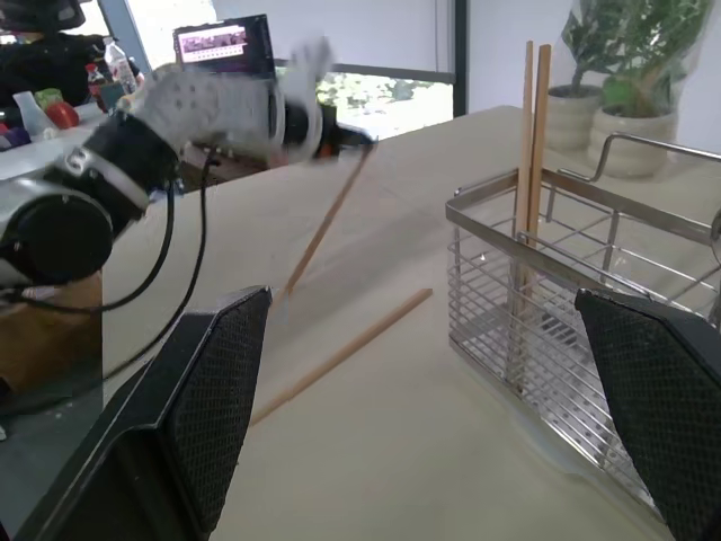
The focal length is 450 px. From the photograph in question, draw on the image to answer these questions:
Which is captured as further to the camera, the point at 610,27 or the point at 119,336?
the point at 610,27

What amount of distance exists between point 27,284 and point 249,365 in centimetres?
26.5

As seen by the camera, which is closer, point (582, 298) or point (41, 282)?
point (582, 298)

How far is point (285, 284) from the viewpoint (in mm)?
471

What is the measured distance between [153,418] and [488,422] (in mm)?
292

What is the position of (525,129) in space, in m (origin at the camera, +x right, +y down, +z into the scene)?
(0.113, -0.096, 0.299)

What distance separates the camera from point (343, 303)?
1.429ft

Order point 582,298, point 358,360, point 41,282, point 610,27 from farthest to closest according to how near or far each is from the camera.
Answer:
point 610,27 > point 358,360 > point 41,282 > point 582,298

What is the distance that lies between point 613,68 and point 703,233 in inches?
18.35

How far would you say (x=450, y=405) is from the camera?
1.069 feet

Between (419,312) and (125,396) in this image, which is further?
(419,312)

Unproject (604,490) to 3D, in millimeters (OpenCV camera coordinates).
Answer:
(145, 129, 262)

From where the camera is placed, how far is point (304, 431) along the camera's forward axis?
0.32 m

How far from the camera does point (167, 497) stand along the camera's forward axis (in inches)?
2.48

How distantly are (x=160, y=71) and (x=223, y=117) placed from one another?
0.05 metres

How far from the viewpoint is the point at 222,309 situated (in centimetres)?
7.8

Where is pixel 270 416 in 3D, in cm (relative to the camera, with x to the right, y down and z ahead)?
(-6.5, 10.9, 33.5)

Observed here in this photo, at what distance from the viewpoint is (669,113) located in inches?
22.67

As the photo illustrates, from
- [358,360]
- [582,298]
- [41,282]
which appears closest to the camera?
[582,298]

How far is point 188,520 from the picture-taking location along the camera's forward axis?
0.07 m

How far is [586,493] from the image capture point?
26.3 centimetres

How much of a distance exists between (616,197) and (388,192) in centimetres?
39.0

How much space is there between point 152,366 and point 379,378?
0.30 metres
